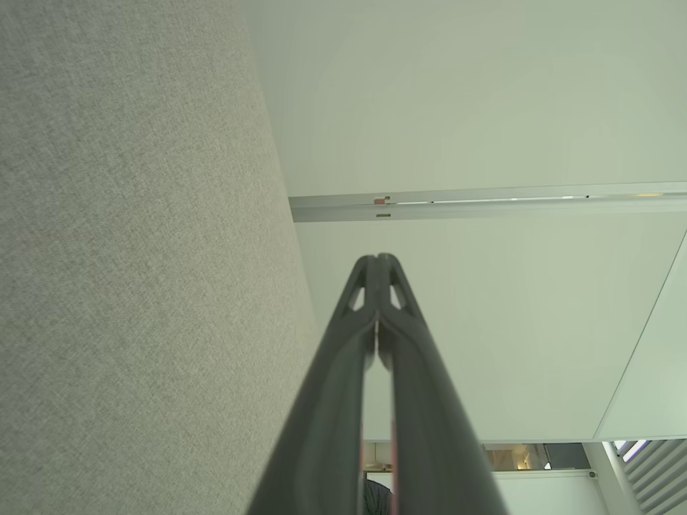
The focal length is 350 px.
Input: is the point at (505, 210) closer than 1400 millimeters to the camera
True or false?
Output: true
Input: How far apart are the point at (3, 27) and the point at (442, 285) in real space, point to point?
Output: Somewhere around 901 millimeters.
Input: Is the point at (651, 149) further away from the camera than the point at (442, 285)? True or false?
Output: false
Input: how far away is the point at (172, 436) from the camera in this shot
Output: It's about 236 millimeters away.
Input: For this photo, is the point at (502, 307) or the point at (3, 27) closer to the camera?
Output: Should be the point at (3, 27).
